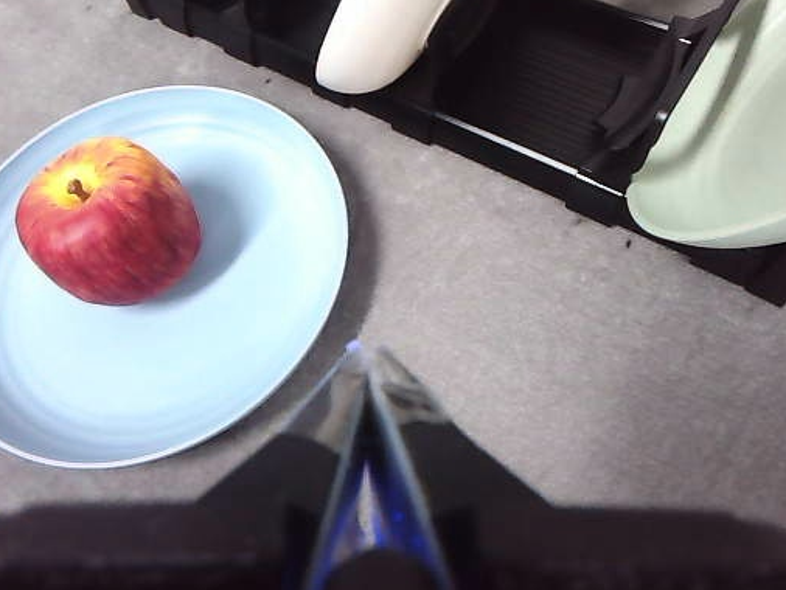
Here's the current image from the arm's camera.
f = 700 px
**Question:** Which way does the apple travel if it's shoved inward, toward the photo's middle, left or right? Format: JSON
**Answer:** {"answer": "right"}

**Question:** Say someone nudges the apple straight toward the middle of the picture. Would it slide left or right? Format: JSON
**Answer:** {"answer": "right"}

**Question:** If you could just squeeze the blue plate at <70, 382> through an opening, would the apple make it through that same opening? Format: JSON
**Answer:** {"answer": "yes"}

**Question:** Photographed from the same distance, which would take up more pixels in the image, the apple or the blue plate at <70, 382>? Format: JSON
**Answer:** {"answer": "the blue plate"}

